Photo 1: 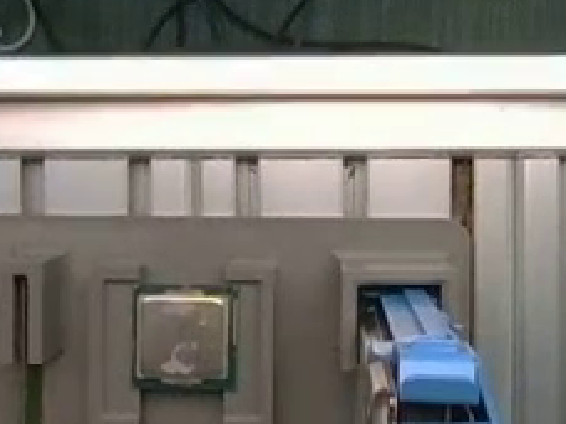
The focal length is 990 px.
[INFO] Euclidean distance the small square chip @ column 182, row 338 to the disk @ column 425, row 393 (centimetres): 16.0
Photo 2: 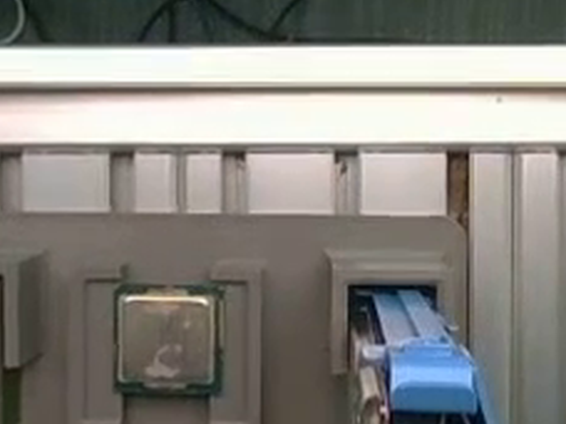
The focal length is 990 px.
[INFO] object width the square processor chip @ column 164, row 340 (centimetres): 3.5
